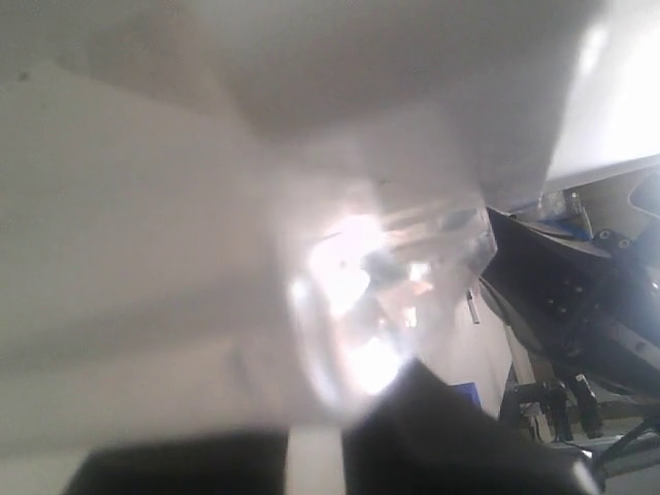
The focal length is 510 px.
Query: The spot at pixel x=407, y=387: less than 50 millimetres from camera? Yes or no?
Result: no
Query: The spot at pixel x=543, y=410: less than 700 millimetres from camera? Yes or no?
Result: no
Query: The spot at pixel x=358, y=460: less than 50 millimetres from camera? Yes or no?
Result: no
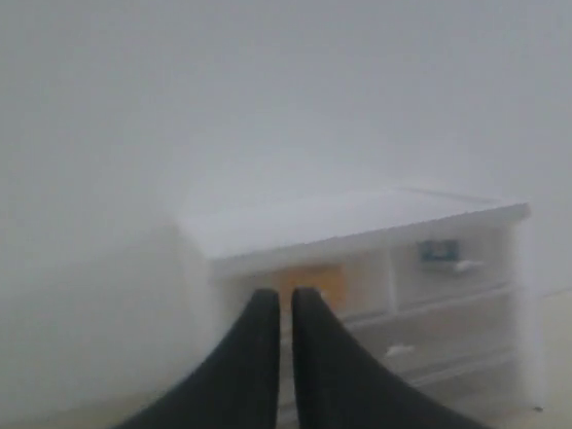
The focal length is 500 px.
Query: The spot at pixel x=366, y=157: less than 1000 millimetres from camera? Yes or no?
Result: yes
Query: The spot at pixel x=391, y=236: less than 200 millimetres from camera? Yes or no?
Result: no
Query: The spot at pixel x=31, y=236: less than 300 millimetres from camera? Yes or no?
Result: no
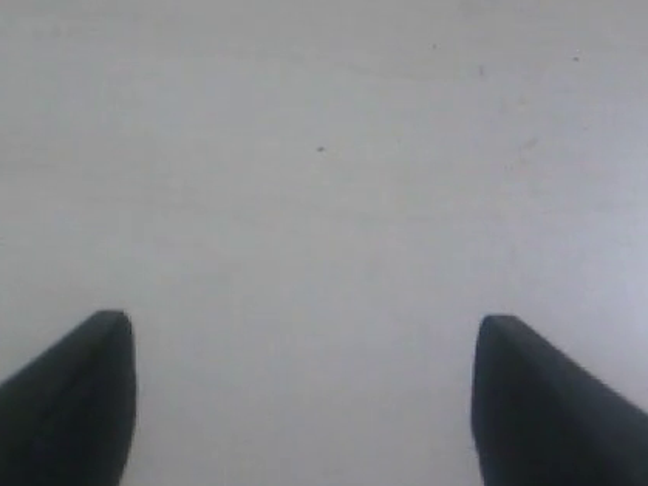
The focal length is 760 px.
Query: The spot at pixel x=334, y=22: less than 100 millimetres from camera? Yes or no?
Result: no
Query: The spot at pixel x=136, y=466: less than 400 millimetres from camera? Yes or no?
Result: yes
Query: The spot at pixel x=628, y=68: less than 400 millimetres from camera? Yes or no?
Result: yes
